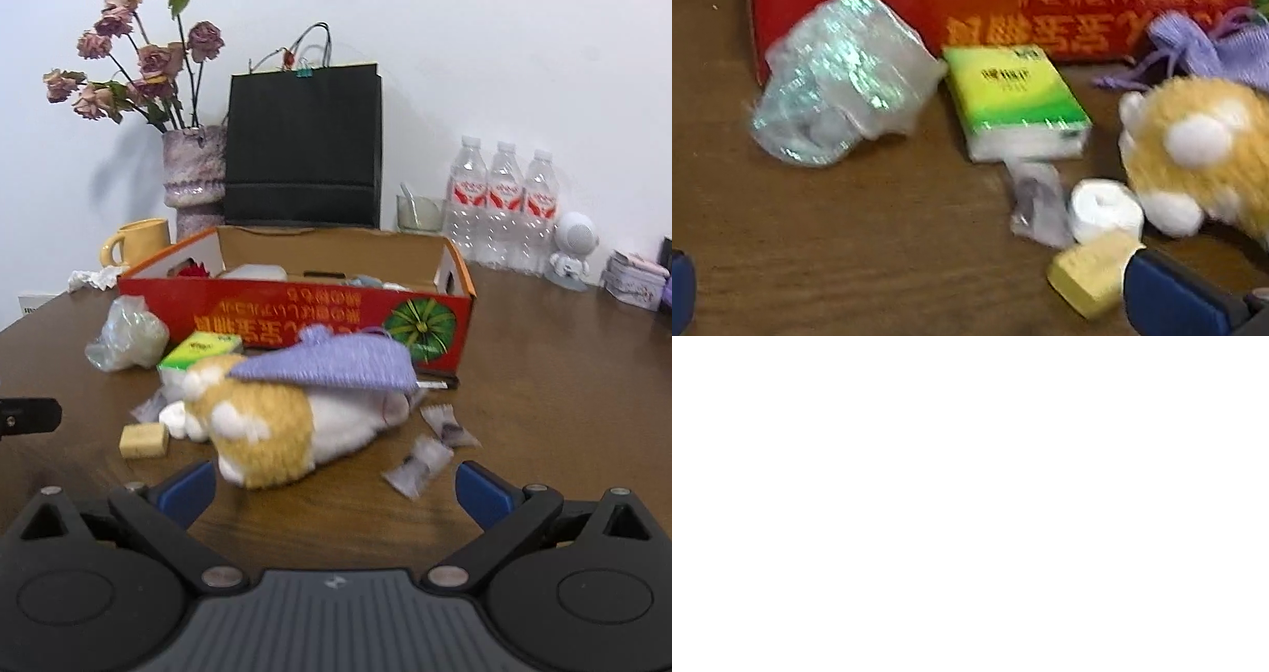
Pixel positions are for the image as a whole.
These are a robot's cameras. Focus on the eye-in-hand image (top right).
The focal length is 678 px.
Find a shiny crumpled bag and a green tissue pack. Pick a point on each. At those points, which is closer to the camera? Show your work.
Shiny crumpled bag: pixel (838, 80), depth ≈ 24.4 cm
Green tissue pack: pixel (1013, 99), depth ≈ 28.1 cm
Compare the depths: 24.4 < 28.1
Answer: shiny crumpled bag
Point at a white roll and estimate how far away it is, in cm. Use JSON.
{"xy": [1105, 206], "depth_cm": 23.9}
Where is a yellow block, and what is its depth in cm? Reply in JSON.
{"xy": [1089, 275], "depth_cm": 20.8}
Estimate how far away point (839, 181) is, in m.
0.263
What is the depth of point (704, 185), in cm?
25.8
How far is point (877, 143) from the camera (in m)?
0.285
